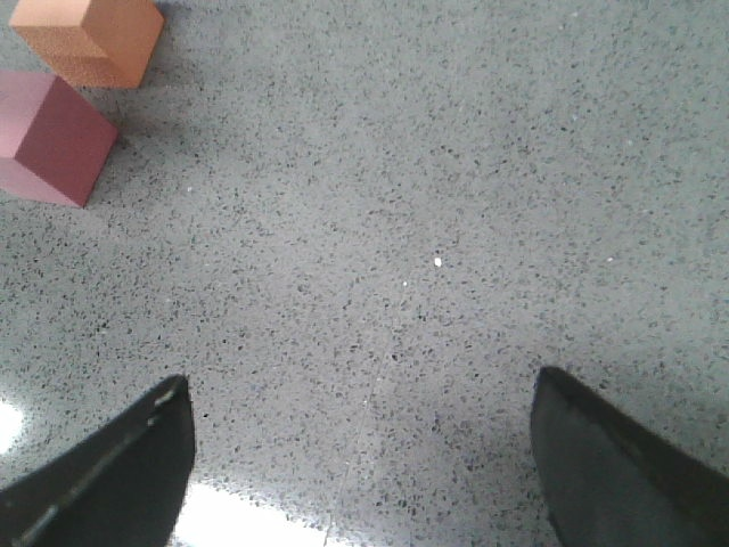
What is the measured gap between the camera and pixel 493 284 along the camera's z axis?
0.286 metres

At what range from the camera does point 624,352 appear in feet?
0.853

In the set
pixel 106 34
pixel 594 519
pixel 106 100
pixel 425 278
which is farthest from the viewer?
pixel 106 100

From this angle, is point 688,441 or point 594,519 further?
point 688,441

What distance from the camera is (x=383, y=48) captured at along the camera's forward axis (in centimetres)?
36.4

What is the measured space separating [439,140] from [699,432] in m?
0.194

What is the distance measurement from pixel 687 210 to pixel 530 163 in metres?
0.080

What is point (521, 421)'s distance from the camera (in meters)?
0.259

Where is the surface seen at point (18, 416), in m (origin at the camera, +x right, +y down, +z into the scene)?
(-0.193, 0.088, 0.319)

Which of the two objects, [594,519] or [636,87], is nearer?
[594,519]

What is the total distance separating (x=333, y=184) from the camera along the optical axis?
0.332 metres

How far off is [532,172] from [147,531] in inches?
10.46

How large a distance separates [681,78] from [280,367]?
0.876 feet

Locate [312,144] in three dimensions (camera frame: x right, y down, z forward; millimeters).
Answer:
(-30, -72, 347)

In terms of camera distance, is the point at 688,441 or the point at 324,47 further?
the point at 324,47

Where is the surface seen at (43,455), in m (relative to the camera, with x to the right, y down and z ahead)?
(-0.172, 0.105, 0.306)

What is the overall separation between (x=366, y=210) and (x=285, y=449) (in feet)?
0.444

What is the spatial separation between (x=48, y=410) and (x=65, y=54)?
0.231m

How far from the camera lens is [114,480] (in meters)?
0.082

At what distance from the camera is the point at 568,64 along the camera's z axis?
0.328m

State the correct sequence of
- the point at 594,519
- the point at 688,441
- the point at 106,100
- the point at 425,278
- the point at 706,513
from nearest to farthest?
the point at 706,513 < the point at 594,519 < the point at 688,441 < the point at 425,278 < the point at 106,100

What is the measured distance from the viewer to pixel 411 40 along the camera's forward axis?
36.2 cm

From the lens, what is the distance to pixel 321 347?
0.294 meters
